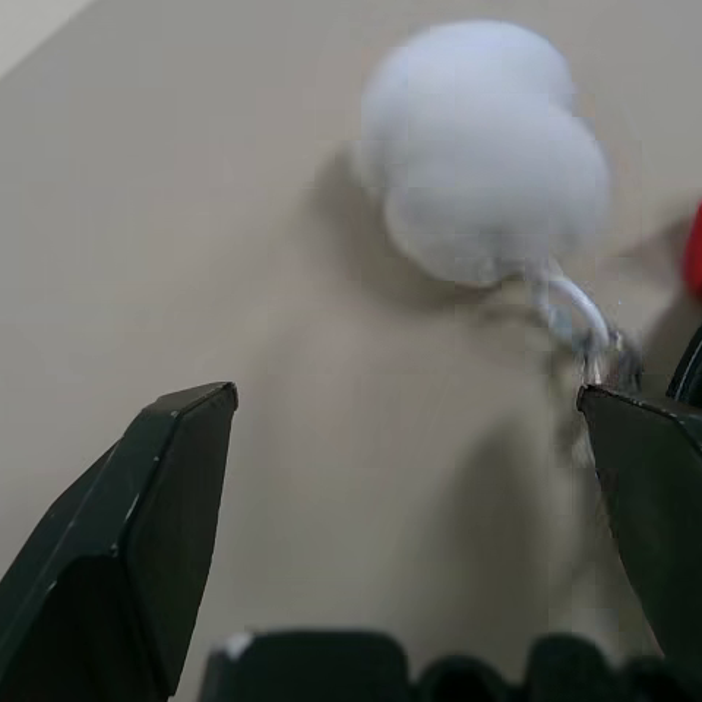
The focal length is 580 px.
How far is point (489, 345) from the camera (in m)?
0.135
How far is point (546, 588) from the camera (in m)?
0.109
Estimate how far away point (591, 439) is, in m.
0.103
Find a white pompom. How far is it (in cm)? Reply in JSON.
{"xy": [487, 146], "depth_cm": 11.6}
